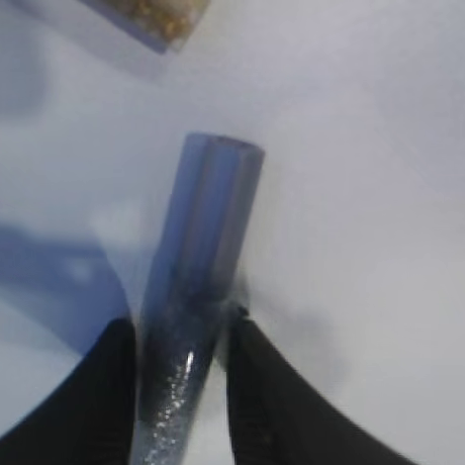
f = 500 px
Tell me how far the end effector's fingertips are from the silver glitter glue stick at column 197, row 293.
A) 1.0 inches
B) 0.1 inches
C) 0.3 inches
D) 0.5 inches
Answer:
A
